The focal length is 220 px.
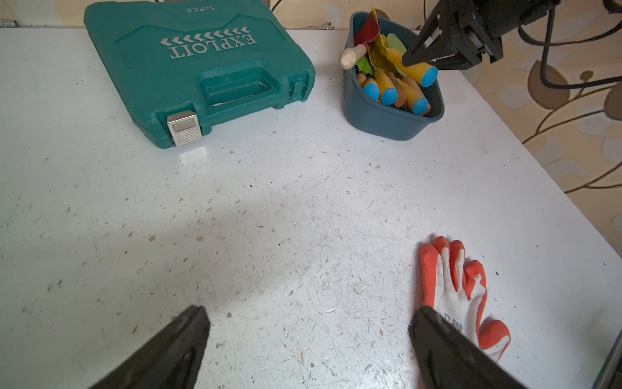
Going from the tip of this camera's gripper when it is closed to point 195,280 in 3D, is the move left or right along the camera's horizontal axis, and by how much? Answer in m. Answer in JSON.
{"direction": "left", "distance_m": 0.116}

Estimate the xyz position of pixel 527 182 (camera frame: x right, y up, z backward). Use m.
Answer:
(0.448, 0.023, -0.445)

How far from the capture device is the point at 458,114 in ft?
1.584

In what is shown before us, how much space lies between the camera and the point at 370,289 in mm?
264

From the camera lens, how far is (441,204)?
35.4cm

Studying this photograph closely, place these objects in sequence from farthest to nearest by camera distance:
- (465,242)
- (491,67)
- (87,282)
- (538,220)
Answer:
(491,67) > (538,220) > (465,242) > (87,282)

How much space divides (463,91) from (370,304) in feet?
1.789

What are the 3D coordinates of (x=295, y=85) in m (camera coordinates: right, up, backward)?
(-0.021, 0.148, -0.318)

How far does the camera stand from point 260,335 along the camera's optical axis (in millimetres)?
215

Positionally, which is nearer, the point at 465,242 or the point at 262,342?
the point at 262,342

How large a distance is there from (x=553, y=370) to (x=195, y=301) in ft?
1.482

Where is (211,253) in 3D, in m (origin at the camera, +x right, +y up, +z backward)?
(-0.106, -0.060, -0.233)

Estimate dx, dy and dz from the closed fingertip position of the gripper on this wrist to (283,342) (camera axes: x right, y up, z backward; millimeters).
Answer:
(-27, -89, -122)

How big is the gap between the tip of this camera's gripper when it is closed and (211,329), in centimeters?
16.1

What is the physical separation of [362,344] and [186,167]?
0.279m

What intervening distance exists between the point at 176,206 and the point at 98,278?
8.6 cm

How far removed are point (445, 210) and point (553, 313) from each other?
0.667 ft

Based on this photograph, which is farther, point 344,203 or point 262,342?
point 344,203

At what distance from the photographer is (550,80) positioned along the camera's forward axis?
48.8 cm

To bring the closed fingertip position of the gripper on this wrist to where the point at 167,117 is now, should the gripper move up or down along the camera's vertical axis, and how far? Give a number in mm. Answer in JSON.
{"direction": "up", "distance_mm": 128}

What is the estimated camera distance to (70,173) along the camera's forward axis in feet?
0.751

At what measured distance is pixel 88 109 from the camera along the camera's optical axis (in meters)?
0.265

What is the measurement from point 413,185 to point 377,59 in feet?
0.728

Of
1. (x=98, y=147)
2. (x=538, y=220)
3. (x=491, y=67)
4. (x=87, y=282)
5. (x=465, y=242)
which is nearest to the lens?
(x=87, y=282)

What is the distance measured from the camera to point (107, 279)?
0.654 feet

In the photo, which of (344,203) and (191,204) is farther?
(344,203)

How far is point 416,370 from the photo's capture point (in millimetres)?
239
